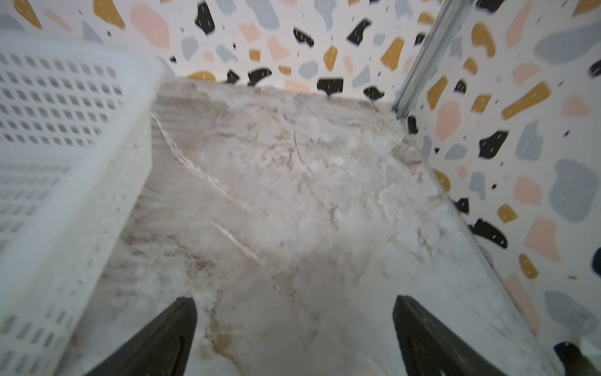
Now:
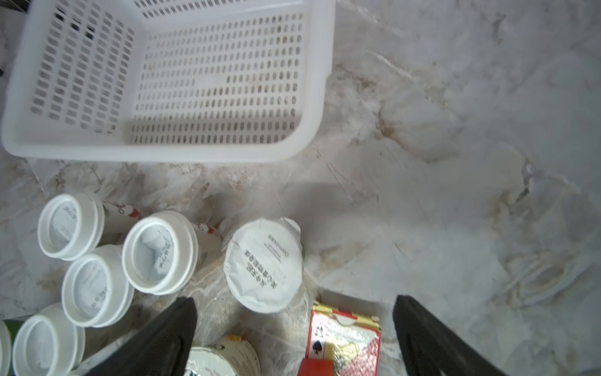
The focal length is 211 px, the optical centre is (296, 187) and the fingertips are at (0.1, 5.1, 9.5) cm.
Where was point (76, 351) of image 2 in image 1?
out of view
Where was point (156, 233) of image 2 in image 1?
out of view
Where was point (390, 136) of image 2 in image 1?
[224, 351]
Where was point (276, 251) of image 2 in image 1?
out of view
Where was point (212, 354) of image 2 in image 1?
out of view
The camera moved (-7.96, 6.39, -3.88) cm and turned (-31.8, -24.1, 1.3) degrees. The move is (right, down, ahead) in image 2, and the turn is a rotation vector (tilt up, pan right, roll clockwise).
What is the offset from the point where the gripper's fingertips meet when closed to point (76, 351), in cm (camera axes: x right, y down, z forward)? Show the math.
Same point in image 1: out of view, so can't triangulate
Depth ≈ 20.8 cm
Right of the camera ≈ -21.7 cm
Down from the camera ≈ 15.1 cm
Offset = (right, down, depth) - fingertips = (-21.7, 15.1, 20.8) - (0.1, 5.1, 9.5) = (-21.8, 10.0, 11.3) cm
Between the fingers? no
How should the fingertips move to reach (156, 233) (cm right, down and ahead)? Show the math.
Same point in image 1: out of view, so can't triangulate
Depth ≈ 20.7 cm
Right of the camera ≈ -13.7 cm
Down from the camera ≈ 4.2 cm
Offset = (right, down, depth) - fingertips = (-13.7, 4.2, 20.7) - (0.1, 5.1, 9.5) = (-13.8, -0.9, 11.2) cm
Between the fingers? no
